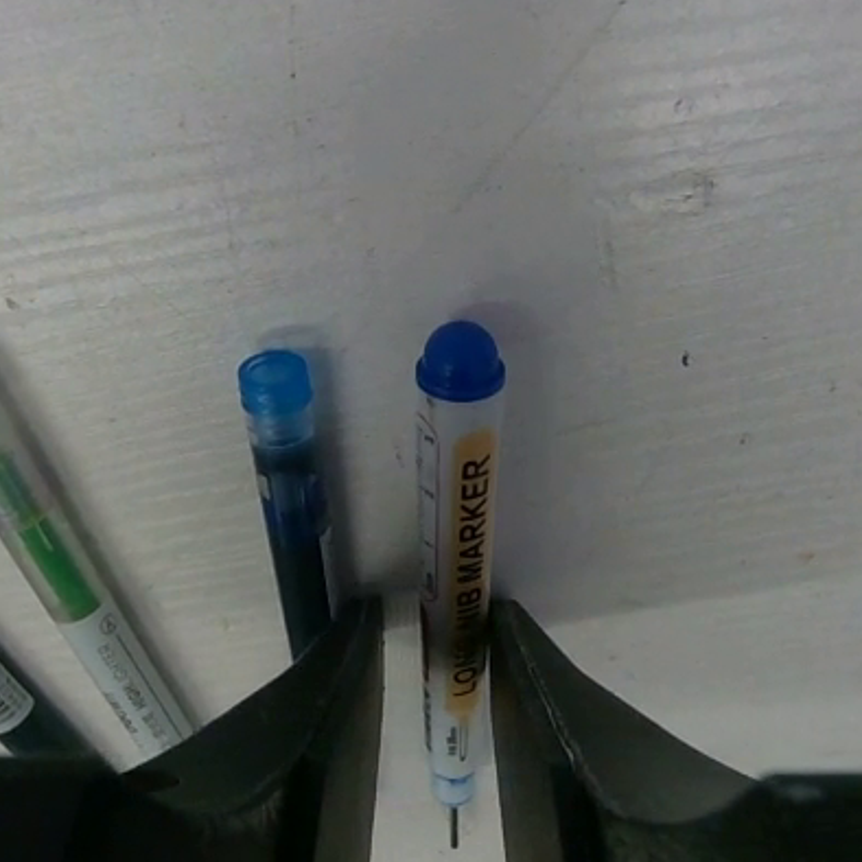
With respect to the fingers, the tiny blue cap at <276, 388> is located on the left.
